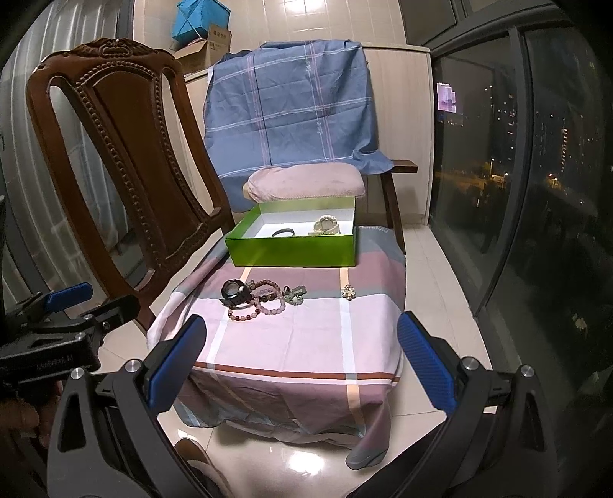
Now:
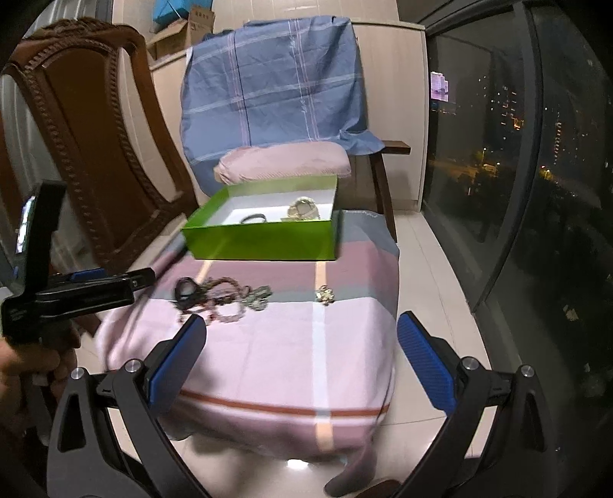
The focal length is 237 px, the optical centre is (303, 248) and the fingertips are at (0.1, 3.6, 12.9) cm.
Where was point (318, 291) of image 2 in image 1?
[343, 289]
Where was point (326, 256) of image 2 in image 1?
[347, 263]
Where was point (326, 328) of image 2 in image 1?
[350, 316]
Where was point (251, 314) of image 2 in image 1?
[290, 308]
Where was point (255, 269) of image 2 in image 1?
[289, 274]
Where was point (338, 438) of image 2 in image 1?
[363, 395]
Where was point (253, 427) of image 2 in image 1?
[297, 391]
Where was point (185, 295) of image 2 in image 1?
[231, 294]
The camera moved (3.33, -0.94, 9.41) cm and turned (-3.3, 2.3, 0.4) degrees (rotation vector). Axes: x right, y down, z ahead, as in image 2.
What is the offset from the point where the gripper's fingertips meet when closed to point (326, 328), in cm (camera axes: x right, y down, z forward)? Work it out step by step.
Same point in image 1: (350, 316)
Lens distortion: small
Corrected for the turn = (350, 316) rotated by (3.3, -2.3, -0.4) degrees = (340, 301)
Parallax in y = 301 - 328 = -27 px
Pixels from centre = 301 - 248 = 53 px
Depth = (focal length * move down - pixels from centre * move ahead) / parallax = (237 * (-0.94) - 53 * 9.41) / (-27) = (-222.78 - 498.73) / (-27) = -721.51 / (-27) = 26.7 cm
Right of the camera: about 2.7 cm
Down from the camera: about 9.5 cm
From the fingertips = (right, down, depth) - fingertips = (2.7, 9.5, 26.7) - (0.1, 3.6, 12.9) = (2.6, 5.9, 13.8) cm
Is that point where the fingertips would close? no
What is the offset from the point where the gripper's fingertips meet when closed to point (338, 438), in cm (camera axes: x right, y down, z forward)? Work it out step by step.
Same point in image 1: (363, 395)
Lens distortion: too large to triangulate
Estimated depth: about 16.7 cm
Right of the camera: about 3.4 cm
Down from the camera: about 17.9 cm
From the fingertips = (right, down, depth) - fingertips = (3.4, 17.9, 16.7) - (0.1, 3.6, 12.9) = (3.3, 14.3, 3.8) cm
Is that point where the fingertips would close? no
